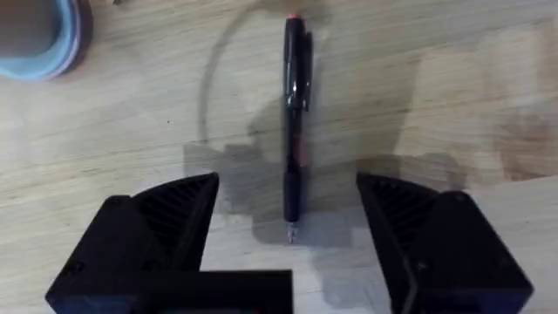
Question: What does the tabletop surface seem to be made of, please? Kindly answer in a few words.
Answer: Light-coloured wood or wood-look material

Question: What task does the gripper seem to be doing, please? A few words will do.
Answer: Lining up to grasp a pen

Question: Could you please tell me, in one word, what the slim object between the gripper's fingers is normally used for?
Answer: Writing

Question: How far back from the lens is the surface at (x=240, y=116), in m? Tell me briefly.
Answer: 0.210 m.

